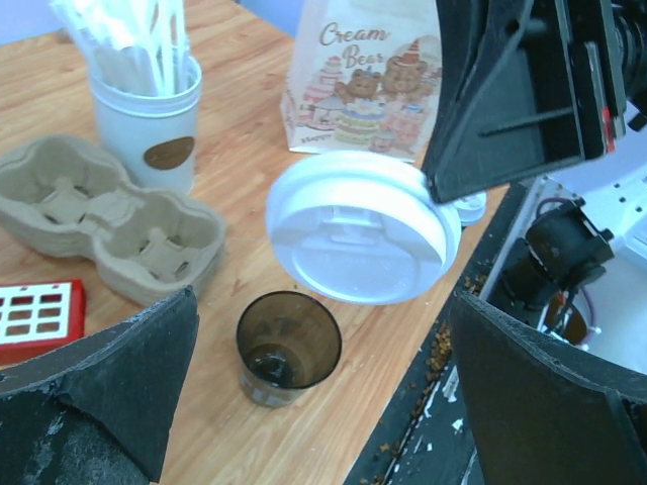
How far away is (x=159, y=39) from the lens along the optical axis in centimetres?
43.2

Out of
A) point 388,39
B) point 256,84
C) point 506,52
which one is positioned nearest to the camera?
point 506,52

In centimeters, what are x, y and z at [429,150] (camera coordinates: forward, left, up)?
(18.2, -4.4, 3.9)

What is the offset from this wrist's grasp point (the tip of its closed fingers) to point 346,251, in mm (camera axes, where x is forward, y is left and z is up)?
(43, -10, 15)

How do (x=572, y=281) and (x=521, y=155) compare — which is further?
(x=572, y=281)

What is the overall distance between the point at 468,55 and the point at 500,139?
0.143ft

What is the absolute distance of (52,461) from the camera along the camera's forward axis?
0.070m

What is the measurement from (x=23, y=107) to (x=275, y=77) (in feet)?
1.234

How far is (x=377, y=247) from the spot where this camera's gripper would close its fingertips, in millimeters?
46

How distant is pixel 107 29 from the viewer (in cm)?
33.9

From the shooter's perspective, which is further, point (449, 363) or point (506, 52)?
point (449, 363)

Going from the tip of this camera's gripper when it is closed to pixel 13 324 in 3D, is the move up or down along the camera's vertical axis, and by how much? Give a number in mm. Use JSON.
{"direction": "down", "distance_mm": 50}

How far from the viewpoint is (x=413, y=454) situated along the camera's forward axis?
0.424 meters

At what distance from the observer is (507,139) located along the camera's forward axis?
0.615 feet

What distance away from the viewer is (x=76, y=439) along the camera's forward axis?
7.6 centimetres

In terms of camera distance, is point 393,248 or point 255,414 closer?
point 393,248

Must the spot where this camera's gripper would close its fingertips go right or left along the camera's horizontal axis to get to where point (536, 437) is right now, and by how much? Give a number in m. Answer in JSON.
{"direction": "right", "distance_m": 0.044}

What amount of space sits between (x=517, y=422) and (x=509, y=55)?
0.148 meters

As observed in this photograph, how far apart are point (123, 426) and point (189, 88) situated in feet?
1.297

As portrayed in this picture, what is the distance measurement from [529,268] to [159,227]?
0.442m

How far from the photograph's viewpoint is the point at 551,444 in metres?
0.082

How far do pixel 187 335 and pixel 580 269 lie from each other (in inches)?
19.05

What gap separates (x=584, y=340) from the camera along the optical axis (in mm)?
569

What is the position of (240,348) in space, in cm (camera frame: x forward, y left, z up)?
(34.7, 6.6, -8.4)

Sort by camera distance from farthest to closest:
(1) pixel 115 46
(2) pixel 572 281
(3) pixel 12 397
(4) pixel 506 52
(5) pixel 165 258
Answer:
(2) pixel 572 281, (5) pixel 165 258, (1) pixel 115 46, (4) pixel 506 52, (3) pixel 12 397

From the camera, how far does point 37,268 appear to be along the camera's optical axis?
1.426 ft

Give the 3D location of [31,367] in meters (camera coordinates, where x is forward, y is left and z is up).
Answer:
(0.082, 0.055, -0.024)
